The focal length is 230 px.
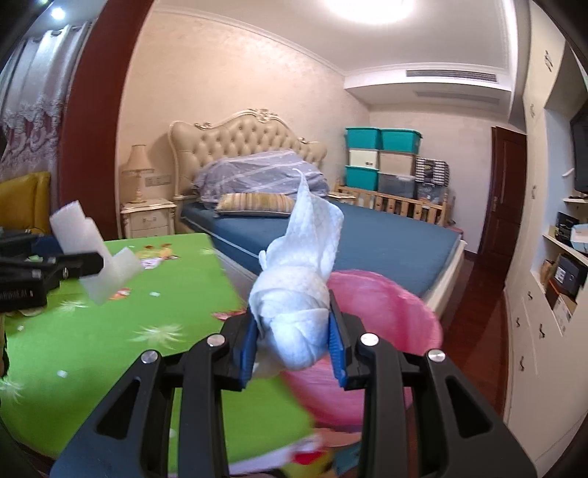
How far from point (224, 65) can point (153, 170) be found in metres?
1.389

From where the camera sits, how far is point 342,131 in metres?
3.366

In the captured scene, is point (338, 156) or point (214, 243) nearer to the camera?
point (214, 243)

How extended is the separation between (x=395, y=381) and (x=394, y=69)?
12.793ft

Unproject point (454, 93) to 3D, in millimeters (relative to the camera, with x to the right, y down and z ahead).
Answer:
(2388, -2202, 2149)

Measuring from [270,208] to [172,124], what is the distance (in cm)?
128.8

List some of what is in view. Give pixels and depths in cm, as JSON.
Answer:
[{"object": "pink bin", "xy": [389, 320], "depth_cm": 34.4}, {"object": "tissue wad", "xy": [297, 313], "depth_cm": 9.1}]

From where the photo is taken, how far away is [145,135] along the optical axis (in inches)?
62.16

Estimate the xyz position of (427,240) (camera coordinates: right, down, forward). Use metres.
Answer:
(0.858, -0.013, 1.269)

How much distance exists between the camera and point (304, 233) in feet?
0.404

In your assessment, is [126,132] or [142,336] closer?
[142,336]

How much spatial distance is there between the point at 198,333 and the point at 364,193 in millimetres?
3422

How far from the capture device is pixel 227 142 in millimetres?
2067

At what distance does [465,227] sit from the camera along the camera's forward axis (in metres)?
2.921

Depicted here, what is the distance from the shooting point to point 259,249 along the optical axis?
1043 millimetres

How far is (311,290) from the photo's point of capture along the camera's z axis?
3.88 inches

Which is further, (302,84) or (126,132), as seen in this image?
(302,84)

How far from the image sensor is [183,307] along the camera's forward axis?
0.961 ft
